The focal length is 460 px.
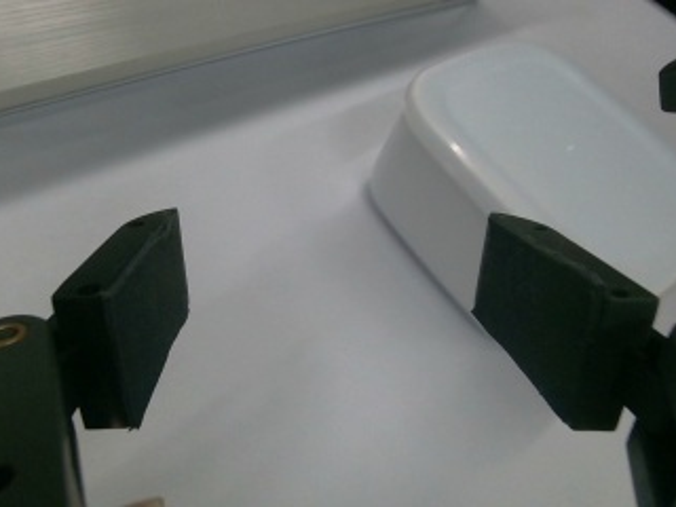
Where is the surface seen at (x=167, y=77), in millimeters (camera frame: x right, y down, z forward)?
(-91, -94, 237)

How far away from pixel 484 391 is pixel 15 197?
21.1cm

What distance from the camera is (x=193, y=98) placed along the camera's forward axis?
23.5 centimetres

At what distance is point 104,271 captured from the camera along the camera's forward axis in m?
0.076

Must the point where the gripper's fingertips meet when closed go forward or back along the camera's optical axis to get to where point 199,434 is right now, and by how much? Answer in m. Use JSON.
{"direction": "forward", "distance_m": 0.047}

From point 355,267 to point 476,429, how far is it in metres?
0.084

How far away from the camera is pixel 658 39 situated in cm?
46.7

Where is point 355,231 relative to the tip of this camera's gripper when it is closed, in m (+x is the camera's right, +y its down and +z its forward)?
(0.012, -0.006, 0.117)

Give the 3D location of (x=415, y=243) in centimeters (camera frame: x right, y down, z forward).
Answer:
(3.5, -0.4, 21.6)

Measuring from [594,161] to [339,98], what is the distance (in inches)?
5.47

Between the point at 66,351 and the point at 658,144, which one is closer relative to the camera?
the point at 66,351

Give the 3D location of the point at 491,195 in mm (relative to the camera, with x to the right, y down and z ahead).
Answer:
(55, -21, 172)

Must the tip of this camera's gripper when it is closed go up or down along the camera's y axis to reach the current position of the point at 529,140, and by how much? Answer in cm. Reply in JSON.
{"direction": "up", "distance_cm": 4.1}

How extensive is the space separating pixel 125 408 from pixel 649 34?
1.860ft

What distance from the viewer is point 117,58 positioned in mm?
214

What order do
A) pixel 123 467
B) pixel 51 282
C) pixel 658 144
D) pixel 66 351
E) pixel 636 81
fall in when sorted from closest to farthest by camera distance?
1. pixel 66 351
2. pixel 123 467
3. pixel 51 282
4. pixel 658 144
5. pixel 636 81

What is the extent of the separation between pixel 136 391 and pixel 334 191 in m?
0.169

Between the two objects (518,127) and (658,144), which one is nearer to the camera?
(518,127)

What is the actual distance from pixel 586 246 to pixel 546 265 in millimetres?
96

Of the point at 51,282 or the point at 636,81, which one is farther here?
the point at 636,81

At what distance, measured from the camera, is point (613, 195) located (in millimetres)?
192

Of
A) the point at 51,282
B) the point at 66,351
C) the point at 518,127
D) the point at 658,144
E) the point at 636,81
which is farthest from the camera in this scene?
the point at 636,81

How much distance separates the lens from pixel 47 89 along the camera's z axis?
7.78 inches

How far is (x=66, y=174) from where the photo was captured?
189 mm

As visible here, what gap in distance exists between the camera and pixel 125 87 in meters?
0.224

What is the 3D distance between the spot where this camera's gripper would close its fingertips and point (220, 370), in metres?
0.087

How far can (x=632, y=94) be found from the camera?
38.7cm
